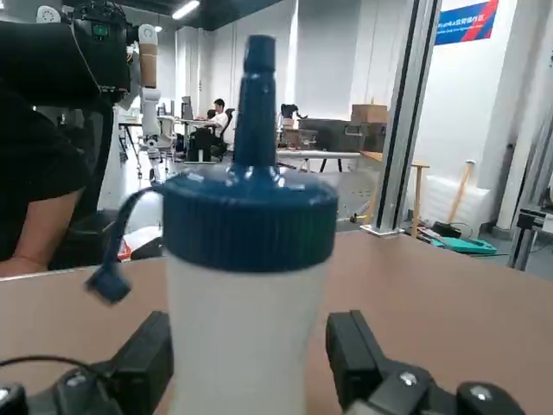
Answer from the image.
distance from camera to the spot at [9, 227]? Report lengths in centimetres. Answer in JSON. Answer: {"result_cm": 71}
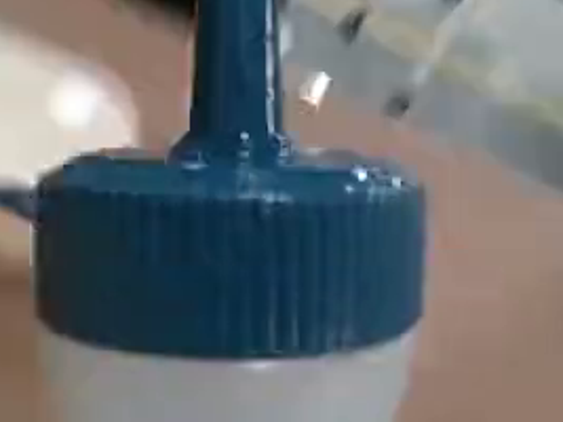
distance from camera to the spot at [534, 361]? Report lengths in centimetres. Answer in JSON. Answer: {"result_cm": 68}
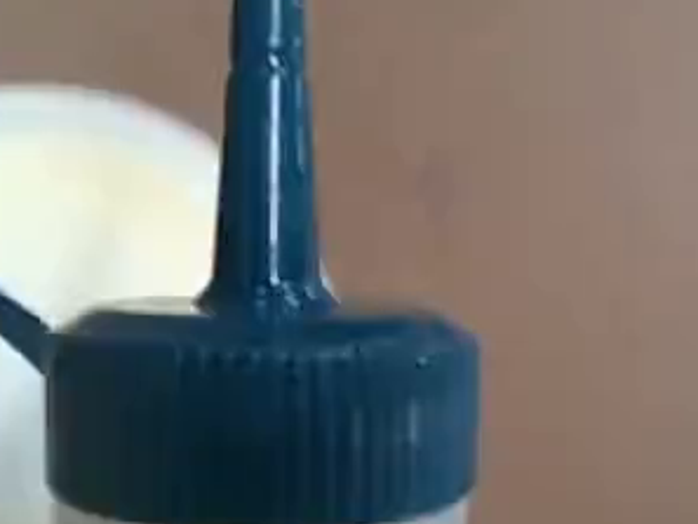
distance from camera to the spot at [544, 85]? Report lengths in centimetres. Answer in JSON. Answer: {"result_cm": 43}
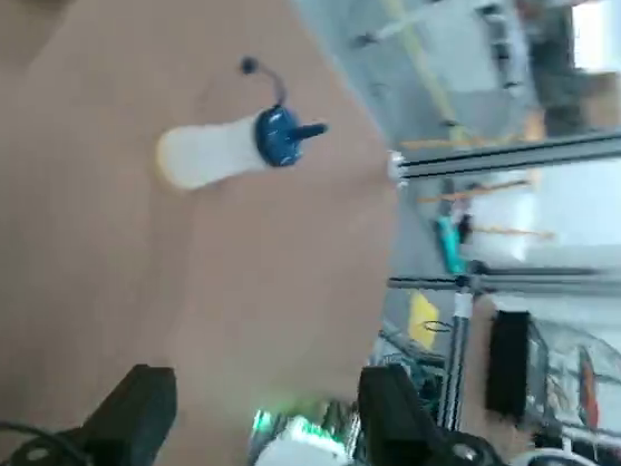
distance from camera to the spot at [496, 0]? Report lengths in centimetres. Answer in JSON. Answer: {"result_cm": 227}
